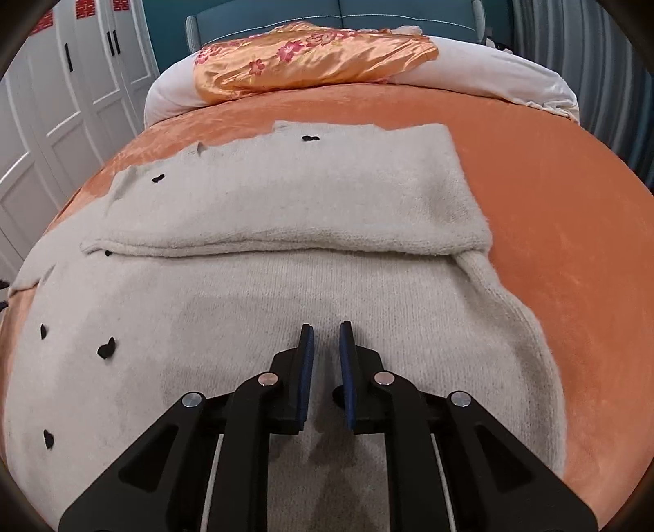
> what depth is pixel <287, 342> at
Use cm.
About 12.1 centimetres from the camera.
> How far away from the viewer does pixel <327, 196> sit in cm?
17.2 centimetres, roughly.
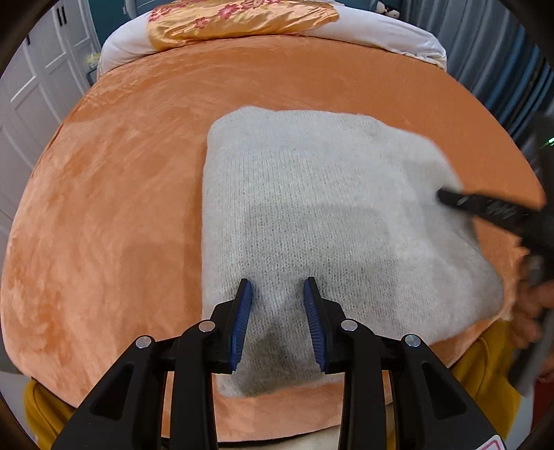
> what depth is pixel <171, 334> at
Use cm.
About 14.9 centimetres from the camera.
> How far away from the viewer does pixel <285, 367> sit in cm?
10.2 centimetres, roughly.
